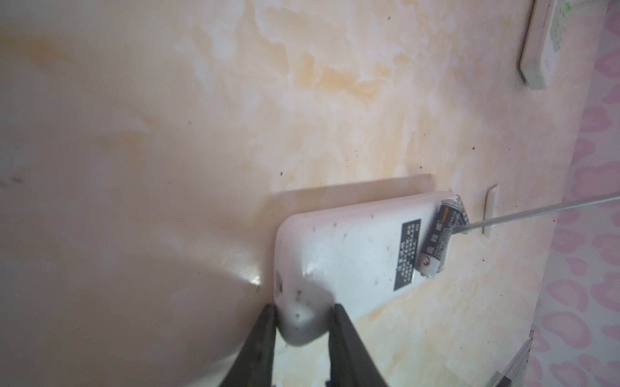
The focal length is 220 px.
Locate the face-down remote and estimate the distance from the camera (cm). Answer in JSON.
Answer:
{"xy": [342, 255], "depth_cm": 9.2}

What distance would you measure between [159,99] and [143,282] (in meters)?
0.054

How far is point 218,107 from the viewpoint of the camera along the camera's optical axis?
0.074 m

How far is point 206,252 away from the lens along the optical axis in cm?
7.9

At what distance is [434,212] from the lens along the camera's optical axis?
0.130 metres

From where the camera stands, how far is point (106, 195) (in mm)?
61

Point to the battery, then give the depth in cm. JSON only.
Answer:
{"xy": [436, 238], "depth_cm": 12.7}

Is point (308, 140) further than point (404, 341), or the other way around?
point (404, 341)

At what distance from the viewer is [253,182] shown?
3.33 inches

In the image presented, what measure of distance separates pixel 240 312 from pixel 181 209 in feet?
0.153

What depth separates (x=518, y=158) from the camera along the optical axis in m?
0.261

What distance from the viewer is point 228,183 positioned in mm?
79

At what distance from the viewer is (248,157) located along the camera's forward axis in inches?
3.22

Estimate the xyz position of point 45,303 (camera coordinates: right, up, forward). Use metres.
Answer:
(-0.069, -0.028, 0.058)

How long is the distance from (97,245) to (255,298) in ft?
0.186

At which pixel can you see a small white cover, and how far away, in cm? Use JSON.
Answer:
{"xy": [489, 211], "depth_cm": 22.2}

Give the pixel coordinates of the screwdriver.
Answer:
[575,204]

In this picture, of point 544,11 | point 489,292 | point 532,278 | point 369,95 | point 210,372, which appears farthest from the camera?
point 532,278

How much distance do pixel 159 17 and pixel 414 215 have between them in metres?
0.130

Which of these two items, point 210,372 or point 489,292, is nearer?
point 210,372

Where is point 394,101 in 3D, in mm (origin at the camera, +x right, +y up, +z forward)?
(52, 49, 122)
